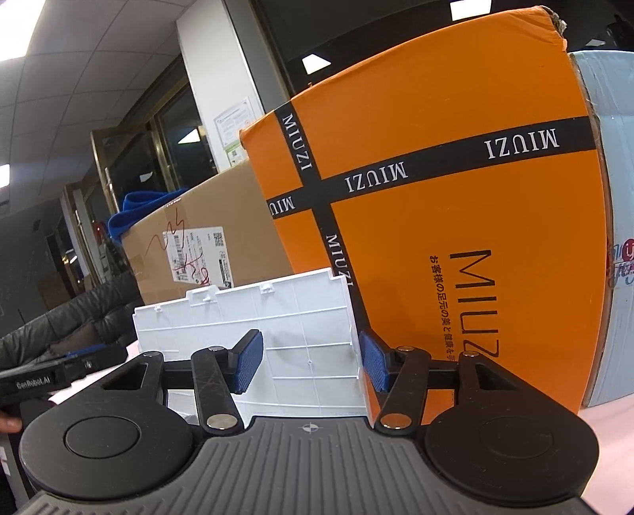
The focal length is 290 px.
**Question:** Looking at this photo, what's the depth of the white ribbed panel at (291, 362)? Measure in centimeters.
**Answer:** 15.3 centimeters

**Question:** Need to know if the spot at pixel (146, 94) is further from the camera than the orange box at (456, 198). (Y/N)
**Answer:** Y

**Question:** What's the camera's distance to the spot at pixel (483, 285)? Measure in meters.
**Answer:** 0.133 meters

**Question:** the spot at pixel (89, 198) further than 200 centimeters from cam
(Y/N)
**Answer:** Y

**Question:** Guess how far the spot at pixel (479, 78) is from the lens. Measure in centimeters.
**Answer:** 9.3 centimeters

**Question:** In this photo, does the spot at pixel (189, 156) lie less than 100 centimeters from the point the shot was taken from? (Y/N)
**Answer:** N

